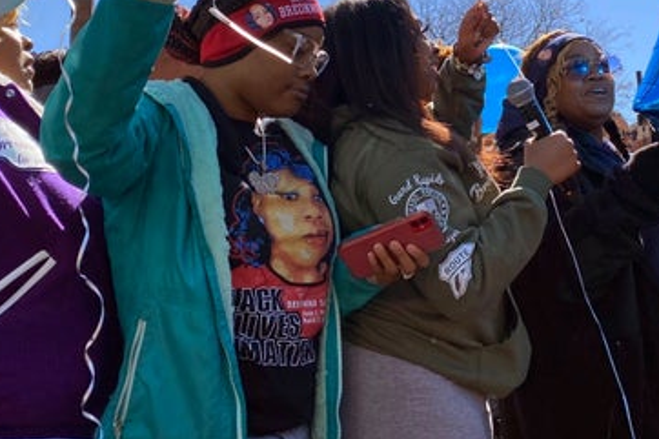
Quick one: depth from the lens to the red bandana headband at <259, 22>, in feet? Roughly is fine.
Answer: 5
